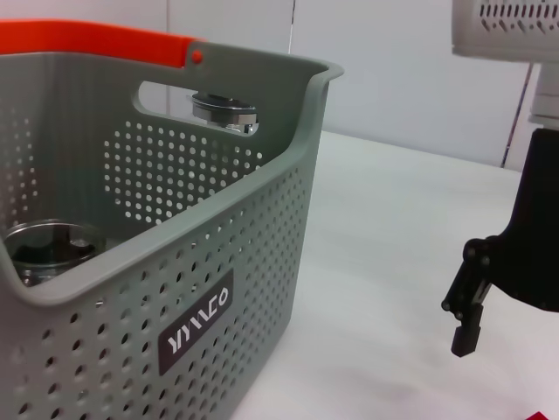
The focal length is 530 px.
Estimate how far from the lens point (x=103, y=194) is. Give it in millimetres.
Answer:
460
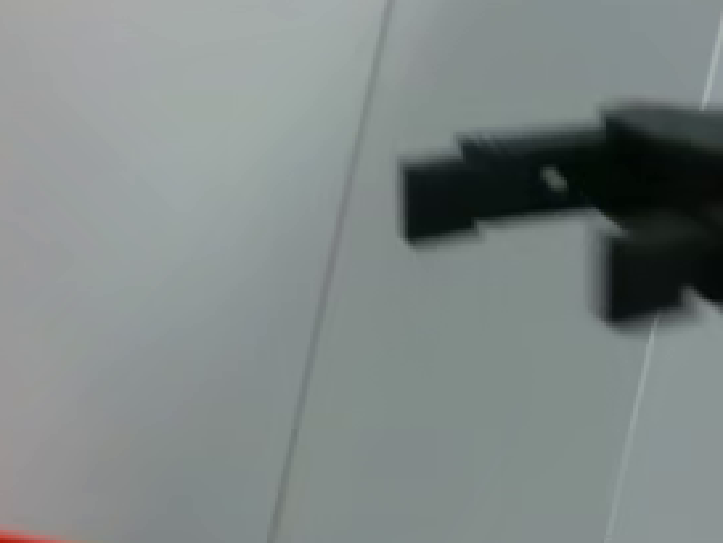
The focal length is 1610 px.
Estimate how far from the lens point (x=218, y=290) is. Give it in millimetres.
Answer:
649
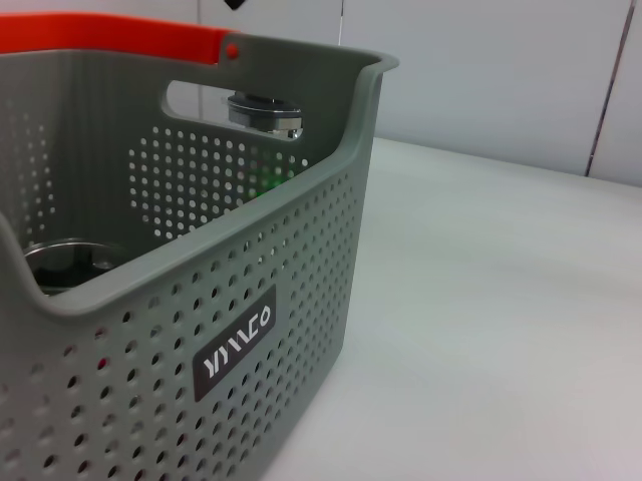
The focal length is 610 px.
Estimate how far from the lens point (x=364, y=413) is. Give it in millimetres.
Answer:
354
